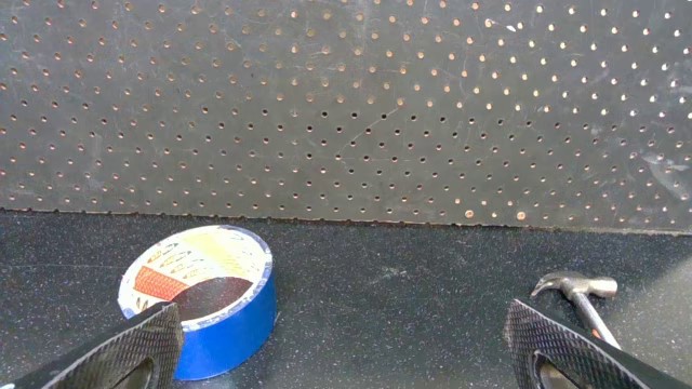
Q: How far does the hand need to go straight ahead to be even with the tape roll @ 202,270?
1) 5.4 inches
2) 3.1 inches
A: 1)
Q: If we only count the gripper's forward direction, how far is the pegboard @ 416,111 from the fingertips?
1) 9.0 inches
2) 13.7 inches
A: 1)
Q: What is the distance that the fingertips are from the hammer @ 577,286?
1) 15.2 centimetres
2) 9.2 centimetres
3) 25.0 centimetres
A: 3)
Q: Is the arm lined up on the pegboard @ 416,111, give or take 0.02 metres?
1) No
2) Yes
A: 1)
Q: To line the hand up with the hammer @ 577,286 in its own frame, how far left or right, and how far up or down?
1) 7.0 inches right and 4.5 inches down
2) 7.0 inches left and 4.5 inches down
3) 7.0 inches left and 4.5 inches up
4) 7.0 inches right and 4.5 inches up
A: 1)
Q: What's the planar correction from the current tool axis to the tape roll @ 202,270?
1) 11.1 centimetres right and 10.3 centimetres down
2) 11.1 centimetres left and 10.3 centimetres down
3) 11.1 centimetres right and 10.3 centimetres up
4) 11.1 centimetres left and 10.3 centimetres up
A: 2)
